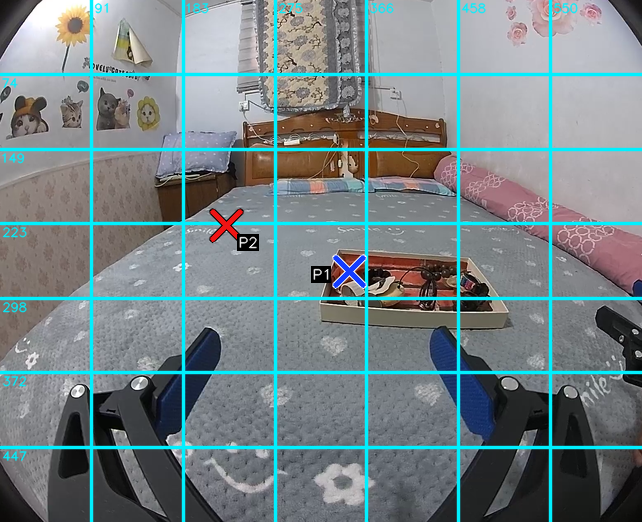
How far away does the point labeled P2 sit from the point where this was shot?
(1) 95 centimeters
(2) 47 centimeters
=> (1)
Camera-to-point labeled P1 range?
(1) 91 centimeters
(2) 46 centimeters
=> (2)
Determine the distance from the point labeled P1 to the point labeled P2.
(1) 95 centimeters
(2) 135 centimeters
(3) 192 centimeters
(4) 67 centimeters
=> (4)
